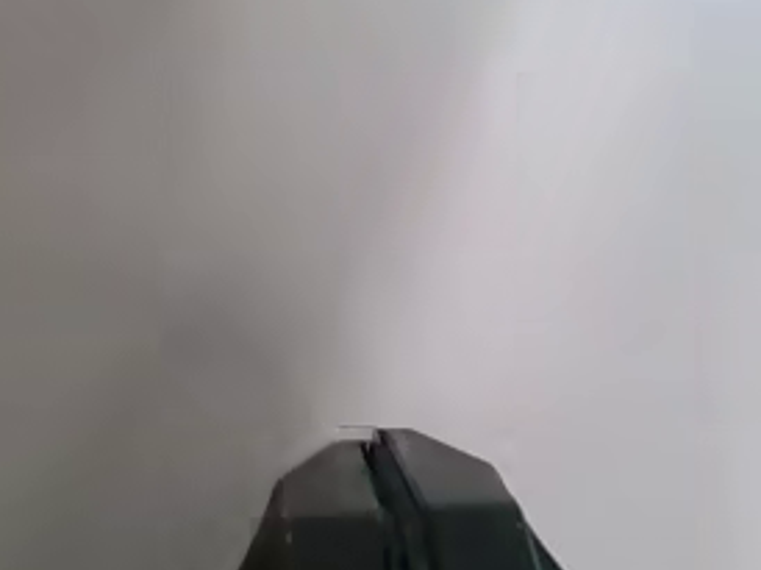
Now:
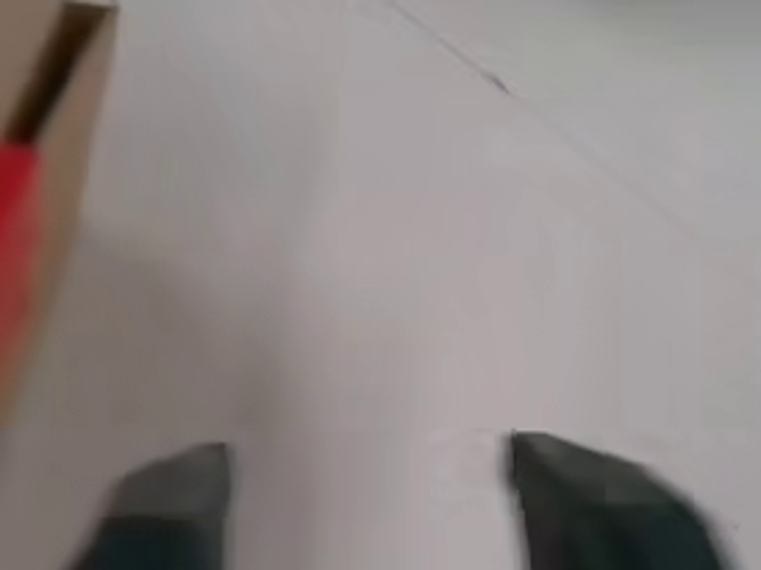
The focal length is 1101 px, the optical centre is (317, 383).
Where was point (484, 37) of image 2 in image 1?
out of view
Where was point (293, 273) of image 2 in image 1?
out of view
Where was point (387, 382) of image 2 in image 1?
out of view
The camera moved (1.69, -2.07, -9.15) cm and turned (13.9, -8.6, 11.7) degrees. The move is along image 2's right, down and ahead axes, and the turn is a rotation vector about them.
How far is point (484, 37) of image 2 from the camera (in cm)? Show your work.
Same point in image 1: out of view, so can't triangulate
Depth by eye ≈ 35.1 cm
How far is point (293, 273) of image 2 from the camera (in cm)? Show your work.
Same point in image 1: out of view, so can't triangulate
Depth by eye ≈ 26.7 cm
